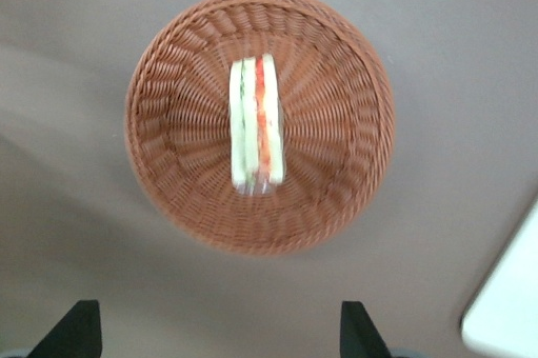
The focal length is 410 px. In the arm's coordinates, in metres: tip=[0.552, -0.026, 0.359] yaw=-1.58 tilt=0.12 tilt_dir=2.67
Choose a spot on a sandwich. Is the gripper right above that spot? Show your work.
Sandwich: pixel (256, 135)
Spot straight below the gripper: (253, 165)
Offset right in the picture: about 0.002 m
Offset up in the picture: about 0.025 m
Picture right, in the arm's axes = (cos(yaw), sin(yaw)) = (cos(-1.58), sin(-1.58)) = (-0.009, -1.000)
Picture up, in the arm's axes = (-sin(yaw), cos(yaw)) = (1.000, -0.009)
Move = offset right * picture right + offset up * picture up = 0.002 * (-0.009, -1.000) + 0.025 * (1.000, -0.009) = (0.025, -0.002) m
Target = tip + move = (0.552, -0.026) + (0.025, -0.002) = (0.577, -0.028) m
Distance to move = sqrt(0.025^2 + (-0.002)^2) = 0.025 m
Lined up (within 0.02 m)? 0.025 >= 0.02, so no
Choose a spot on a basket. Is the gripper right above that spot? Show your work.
Basket: pixel (167, 186)
Spot straight below the gripper: (253, 165)
Offset right in the picture: about -0.109 m
Offset up in the picture: about -0.051 m
Picture right, in the arm's axes = (cos(yaw), sin(yaw)) = (cos(-1.58), sin(-1.58)) = (-0.009, -1.000)
Picture up, in the arm's axes = (-sin(yaw), cos(yaw)) = (1.000, -0.009)
Move = offset right * picture right + offset up * picture up = -0.109 * (-0.009, -1.000) + (-0.051) * (1.000, -0.009) = (-0.050, 0.109) m
Target = tip + move = (0.552, -0.026) + (-0.050, 0.109) = (0.502, 0.083) m
Distance to move = sqrt((-0.050)^2 + 0.109^2) = 0.120 m
Lined up (within 0.02 m)? 0.120 >= 0.02, so no
